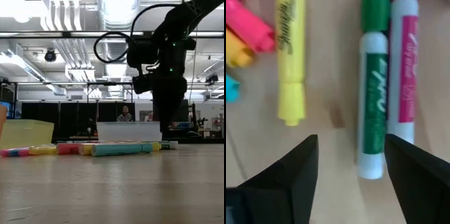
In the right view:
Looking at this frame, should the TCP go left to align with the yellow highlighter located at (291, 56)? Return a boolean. true
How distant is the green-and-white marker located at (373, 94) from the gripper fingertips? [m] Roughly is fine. 0.03
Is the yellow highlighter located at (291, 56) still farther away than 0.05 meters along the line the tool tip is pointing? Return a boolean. false
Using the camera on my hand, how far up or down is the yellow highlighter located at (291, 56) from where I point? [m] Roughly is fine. 0.04 up
